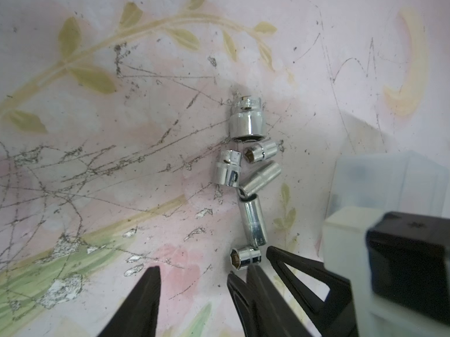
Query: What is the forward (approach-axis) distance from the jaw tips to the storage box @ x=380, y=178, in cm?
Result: 12 cm.
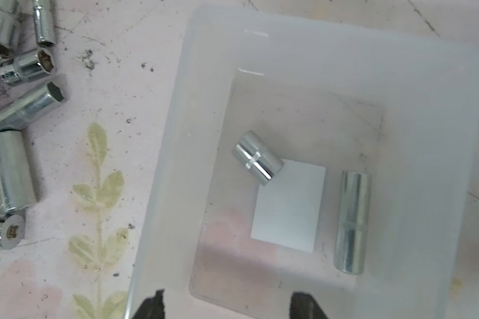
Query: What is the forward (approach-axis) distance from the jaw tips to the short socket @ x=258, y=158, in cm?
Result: 10 cm.
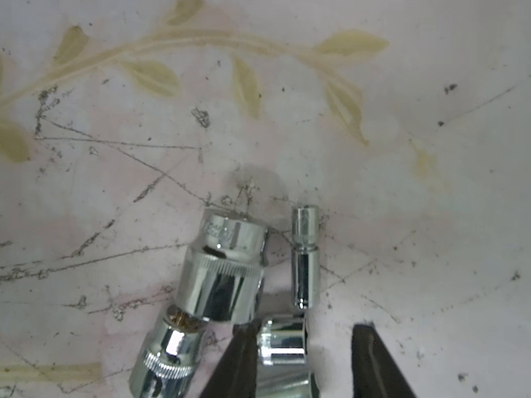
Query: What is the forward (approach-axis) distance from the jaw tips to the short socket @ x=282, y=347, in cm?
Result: 2 cm.
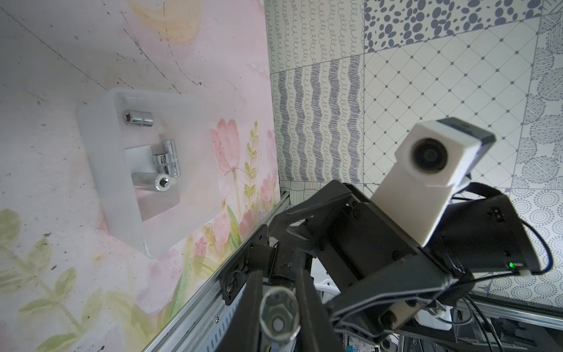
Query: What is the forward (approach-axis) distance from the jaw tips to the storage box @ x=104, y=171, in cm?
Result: 10 cm.
